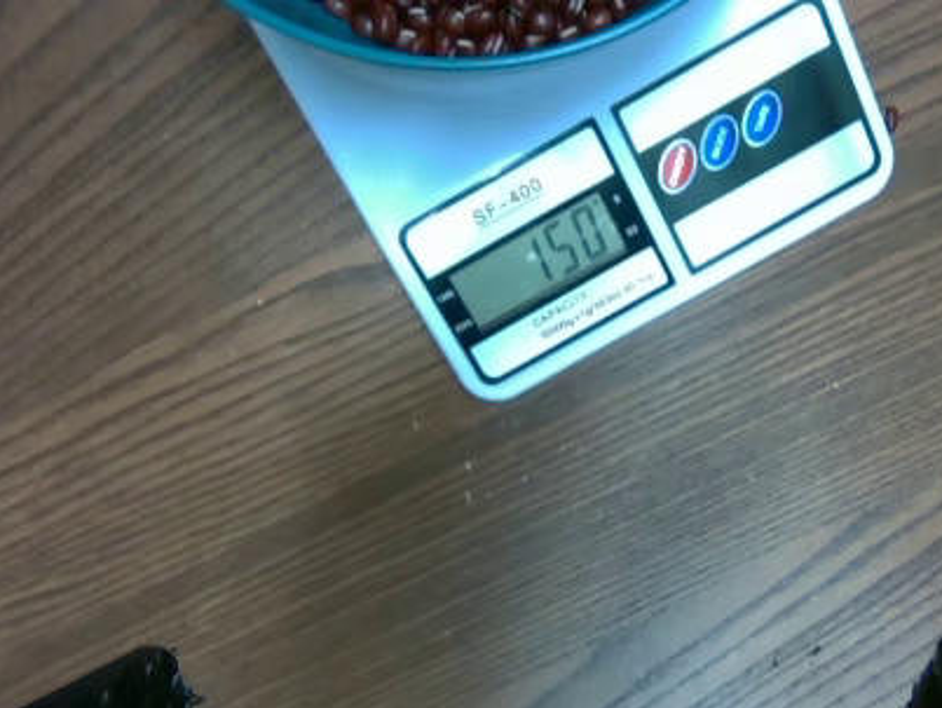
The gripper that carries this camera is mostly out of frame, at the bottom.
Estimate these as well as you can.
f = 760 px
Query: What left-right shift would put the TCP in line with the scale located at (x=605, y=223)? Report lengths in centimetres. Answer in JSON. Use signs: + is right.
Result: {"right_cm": 1.4}
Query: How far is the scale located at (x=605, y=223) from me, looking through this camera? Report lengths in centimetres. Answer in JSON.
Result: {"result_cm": 23.4}
